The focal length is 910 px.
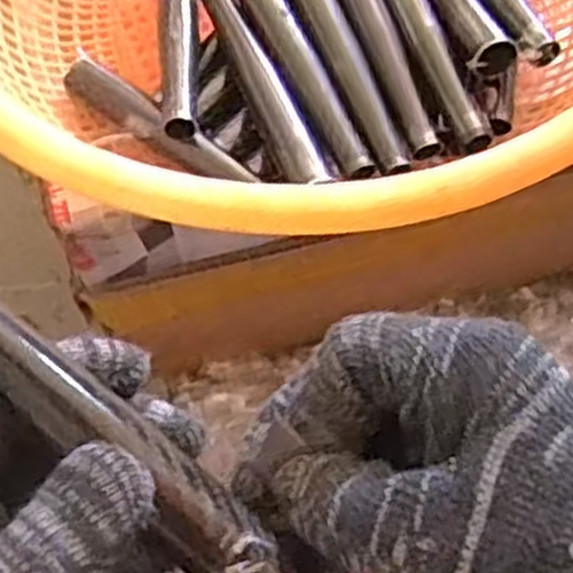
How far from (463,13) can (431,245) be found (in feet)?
0.878

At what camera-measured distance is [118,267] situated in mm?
536

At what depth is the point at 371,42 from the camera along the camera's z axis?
477mm

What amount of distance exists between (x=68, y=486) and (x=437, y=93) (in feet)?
1.046

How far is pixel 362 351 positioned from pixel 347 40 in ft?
0.915

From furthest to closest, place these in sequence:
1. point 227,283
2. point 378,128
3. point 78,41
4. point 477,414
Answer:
1. point 227,283
2. point 78,41
3. point 378,128
4. point 477,414

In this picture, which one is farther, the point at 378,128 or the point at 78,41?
the point at 78,41

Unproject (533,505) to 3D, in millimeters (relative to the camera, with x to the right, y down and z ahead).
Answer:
(58, 52, 214)

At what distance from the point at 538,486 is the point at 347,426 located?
0.176ft

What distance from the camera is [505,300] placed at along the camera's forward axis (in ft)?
2.463

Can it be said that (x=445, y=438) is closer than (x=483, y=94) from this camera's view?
Yes

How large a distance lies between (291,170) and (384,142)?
0.051 metres

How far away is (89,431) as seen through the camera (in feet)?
0.737

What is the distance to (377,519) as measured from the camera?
223mm

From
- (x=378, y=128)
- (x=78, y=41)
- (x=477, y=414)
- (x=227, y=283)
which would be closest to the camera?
(x=477, y=414)

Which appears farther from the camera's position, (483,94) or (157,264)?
(157,264)

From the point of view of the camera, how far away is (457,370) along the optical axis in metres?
0.231

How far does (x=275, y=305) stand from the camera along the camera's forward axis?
69.6cm

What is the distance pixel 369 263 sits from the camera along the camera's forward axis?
0.707 metres

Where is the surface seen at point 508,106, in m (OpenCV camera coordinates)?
(0.118, -0.096, 0.479)

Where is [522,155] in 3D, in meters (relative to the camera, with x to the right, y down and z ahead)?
(0.092, -0.051, 0.352)

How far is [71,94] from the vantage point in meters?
0.498

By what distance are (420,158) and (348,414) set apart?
0.793 ft
